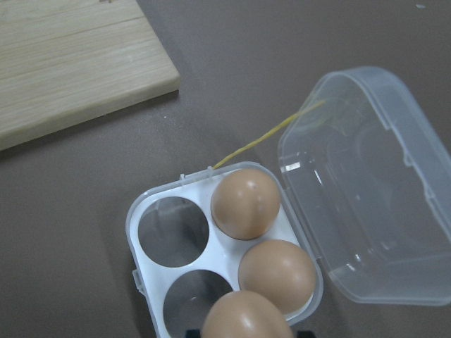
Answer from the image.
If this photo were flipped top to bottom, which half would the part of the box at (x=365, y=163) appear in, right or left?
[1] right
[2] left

1

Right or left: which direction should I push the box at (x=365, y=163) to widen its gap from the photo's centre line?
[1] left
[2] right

2

